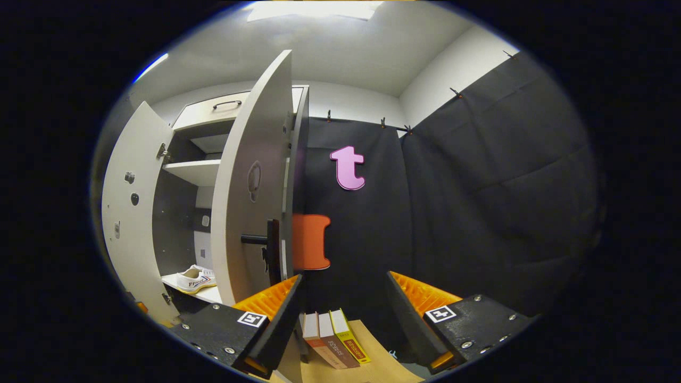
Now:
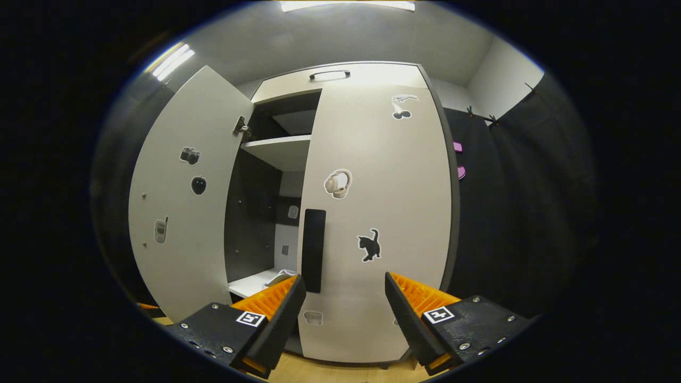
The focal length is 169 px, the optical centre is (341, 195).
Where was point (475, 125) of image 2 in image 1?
[385, 135]
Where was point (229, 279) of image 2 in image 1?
[161, 273]
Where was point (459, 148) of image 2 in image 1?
[361, 159]
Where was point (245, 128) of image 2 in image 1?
[165, 153]
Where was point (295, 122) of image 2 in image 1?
[209, 143]
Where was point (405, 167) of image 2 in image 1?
hidden
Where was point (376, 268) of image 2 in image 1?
hidden
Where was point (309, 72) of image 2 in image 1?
[215, 100]
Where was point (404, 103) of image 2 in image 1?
hidden
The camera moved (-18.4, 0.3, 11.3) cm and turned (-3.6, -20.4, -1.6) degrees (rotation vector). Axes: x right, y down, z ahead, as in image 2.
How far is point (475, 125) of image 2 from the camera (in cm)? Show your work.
In image 1: (385, 135)
Lens distortion: too large to triangulate
Depth ~ 69.4 cm
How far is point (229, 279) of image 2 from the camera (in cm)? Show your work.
In image 1: (161, 273)
Lens distortion: too large to triangulate
Depth ~ 34.7 cm
